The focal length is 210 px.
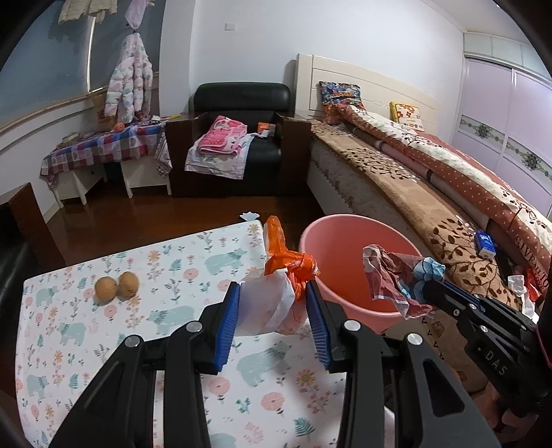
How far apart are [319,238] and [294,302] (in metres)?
0.26

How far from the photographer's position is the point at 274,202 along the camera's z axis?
1.39m

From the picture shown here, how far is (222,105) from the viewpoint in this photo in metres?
1.44

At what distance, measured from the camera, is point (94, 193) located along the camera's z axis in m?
1.41

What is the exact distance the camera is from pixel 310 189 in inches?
53.32

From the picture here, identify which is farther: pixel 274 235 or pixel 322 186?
pixel 322 186

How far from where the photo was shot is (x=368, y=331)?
2.87 inches

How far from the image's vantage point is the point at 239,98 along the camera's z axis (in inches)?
56.38

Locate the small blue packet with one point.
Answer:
(485, 243)

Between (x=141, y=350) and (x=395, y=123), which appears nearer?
(x=141, y=350)

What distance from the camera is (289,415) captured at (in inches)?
6.14

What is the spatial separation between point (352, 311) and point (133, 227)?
51.88 inches

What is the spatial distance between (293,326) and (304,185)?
1365 mm

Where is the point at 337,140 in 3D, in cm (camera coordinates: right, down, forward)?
(34.3, -50.8, 104.8)

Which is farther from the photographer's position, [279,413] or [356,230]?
[356,230]

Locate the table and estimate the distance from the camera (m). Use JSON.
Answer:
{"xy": [103, 331], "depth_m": 0.193}

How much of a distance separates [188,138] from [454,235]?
1357mm

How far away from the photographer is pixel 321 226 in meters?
0.36

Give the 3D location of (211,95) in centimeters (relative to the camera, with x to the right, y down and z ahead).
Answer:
(-50.5, -112.0, 140.0)
